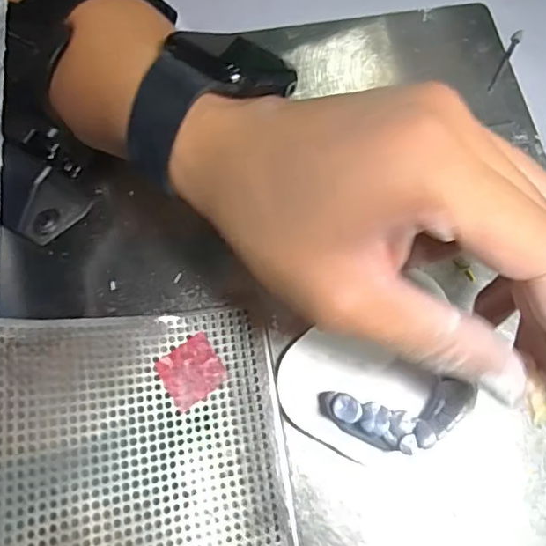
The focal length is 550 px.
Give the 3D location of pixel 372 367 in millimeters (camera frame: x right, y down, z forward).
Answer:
(41, 37, 233)

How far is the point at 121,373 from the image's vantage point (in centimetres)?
22.3

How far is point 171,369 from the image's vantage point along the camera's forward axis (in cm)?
23.1

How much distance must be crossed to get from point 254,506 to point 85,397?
0.248ft

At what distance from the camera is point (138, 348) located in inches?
9.00

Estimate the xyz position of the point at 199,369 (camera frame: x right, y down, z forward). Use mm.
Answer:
(-29, 36, 235)

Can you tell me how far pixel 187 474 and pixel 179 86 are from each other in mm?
143

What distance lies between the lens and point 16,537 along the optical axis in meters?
0.189

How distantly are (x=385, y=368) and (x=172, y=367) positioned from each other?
0.086 meters

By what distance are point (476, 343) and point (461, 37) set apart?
19.7cm

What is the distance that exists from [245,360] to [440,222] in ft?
0.402

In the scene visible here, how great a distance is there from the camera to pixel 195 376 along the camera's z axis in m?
0.234

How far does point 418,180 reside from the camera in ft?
0.448

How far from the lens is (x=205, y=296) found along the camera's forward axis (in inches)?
9.99

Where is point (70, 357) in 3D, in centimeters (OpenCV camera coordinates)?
(-7.3, 2.9, 21.4)

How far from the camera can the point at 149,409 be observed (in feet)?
0.738

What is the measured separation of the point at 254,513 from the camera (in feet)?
0.742
